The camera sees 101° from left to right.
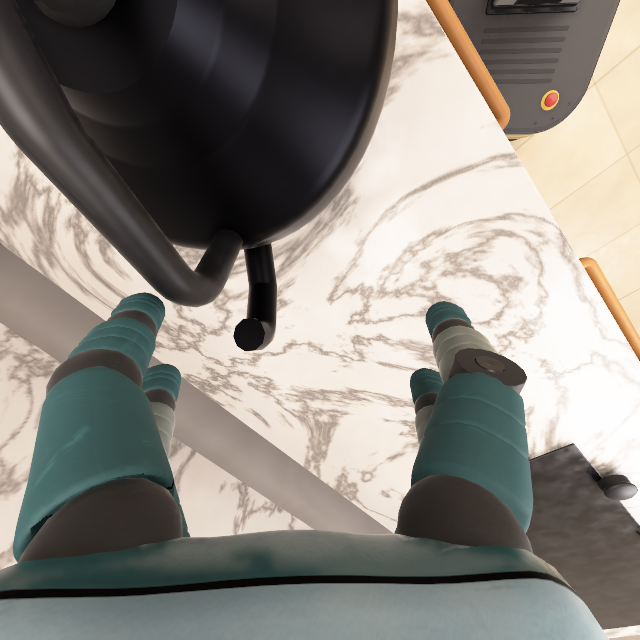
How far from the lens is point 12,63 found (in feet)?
0.189

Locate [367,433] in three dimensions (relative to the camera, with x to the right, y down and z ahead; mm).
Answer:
(100, 239, 554)

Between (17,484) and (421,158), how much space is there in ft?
2.482

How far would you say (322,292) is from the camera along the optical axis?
0.421m

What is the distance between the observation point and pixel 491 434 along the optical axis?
0.167 feet

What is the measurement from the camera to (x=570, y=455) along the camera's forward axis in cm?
51.8

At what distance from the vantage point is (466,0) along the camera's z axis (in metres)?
0.710

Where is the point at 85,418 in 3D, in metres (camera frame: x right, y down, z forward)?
(-0.043, 0.018, 0.049)

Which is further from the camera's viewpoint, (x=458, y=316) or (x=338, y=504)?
(x=338, y=504)

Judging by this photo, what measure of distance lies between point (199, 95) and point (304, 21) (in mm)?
49

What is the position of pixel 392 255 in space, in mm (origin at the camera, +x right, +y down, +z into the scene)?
(106, -94, 384)

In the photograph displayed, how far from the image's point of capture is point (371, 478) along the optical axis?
620mm

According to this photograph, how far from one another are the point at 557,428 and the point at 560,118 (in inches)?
36.08

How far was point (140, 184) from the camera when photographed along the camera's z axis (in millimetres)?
133

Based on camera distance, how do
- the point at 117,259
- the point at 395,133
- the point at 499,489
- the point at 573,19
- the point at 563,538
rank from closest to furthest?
the point at 499,489
the point at 395,133
the point at 117,259
the point at 563,538
the point at 573,19

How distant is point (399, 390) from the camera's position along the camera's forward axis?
0.494m

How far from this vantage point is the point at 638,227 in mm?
1119

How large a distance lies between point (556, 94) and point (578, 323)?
2.674 ft

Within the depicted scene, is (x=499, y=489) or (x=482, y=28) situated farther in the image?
(x=482, y=28)

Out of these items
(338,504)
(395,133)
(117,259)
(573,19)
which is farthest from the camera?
(338,504)

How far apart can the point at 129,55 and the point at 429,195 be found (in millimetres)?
338

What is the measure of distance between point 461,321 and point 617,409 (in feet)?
2.026

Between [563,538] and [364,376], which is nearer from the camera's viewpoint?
[364,376]
